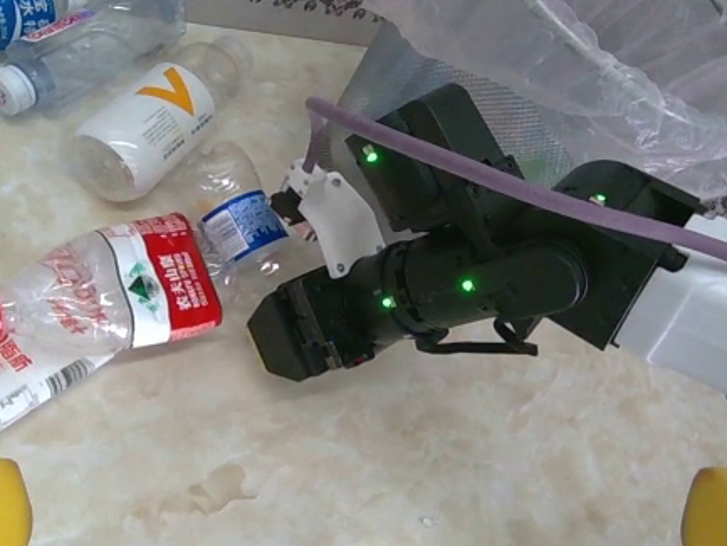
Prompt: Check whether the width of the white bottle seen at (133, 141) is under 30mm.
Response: No.

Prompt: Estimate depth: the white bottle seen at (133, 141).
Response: Roughly 45.8cm.

